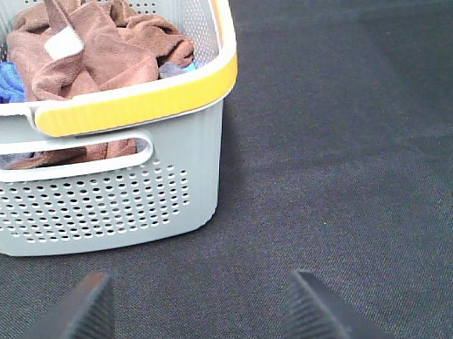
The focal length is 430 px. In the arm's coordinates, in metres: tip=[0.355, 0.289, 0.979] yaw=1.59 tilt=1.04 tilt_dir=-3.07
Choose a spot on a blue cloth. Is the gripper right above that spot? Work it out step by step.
Blue cloth: at (2, 83)
Going straight down, the gripper lands: below the image
Gap right in the image ≈ -0.224 m
Gap up in the image ≈ 0.341 m
Image right, in the arm's axes = (cos(yaw), sin(yaw)) = (cos(1.59), sin(1.59)) = (-0.019, 1.000)
Image up, in the arm's axes = (-sin(yaw), cos(yaw)) = (-1.000, -0.019)
Move = gap right × image right + gap up × image up = -0.224 × (-0.019, 1.000) + 0.341 × (-1.000, -0.019) = (-0.337, -0.230) m
Goal = tip + move = (0.355, 0.289) + (-0.337, -0.230) = (0.018, 0.059) m
Length of the move = √((-0.337)² + (-0.230)²) = 0.408 m
Lined up (within 0.02 m)? 0.408 ≥ 0.02, so no
